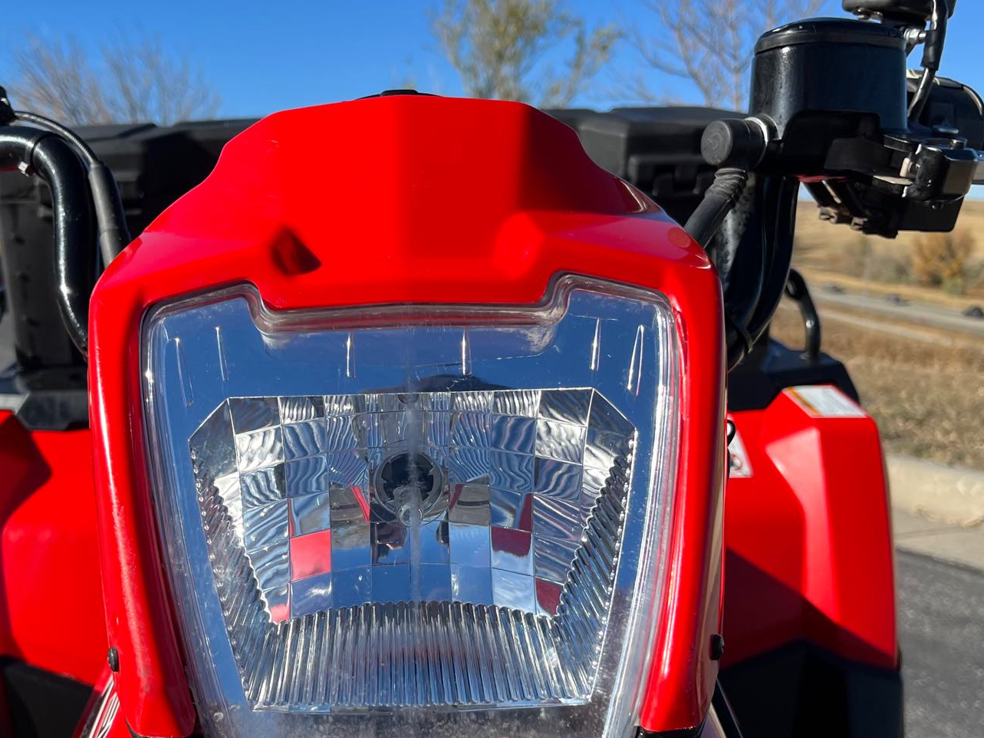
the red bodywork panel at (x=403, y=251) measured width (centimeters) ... 25.3
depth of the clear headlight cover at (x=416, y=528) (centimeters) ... 65.7
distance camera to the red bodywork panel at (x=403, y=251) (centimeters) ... 63.7
